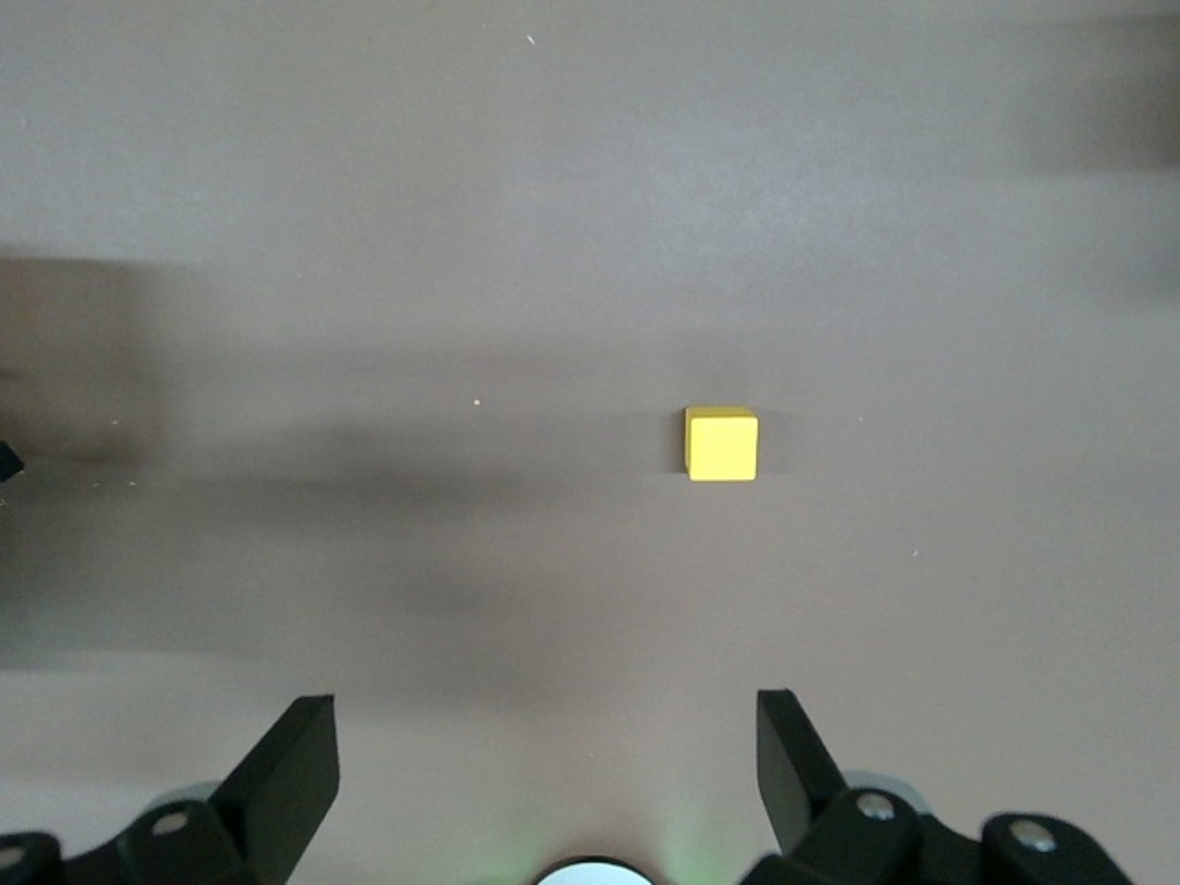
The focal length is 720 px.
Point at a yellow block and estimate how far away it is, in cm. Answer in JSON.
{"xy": [719, 432], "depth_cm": 53.3}
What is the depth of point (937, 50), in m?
0.503
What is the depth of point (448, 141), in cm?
53.4
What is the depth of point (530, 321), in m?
0.567
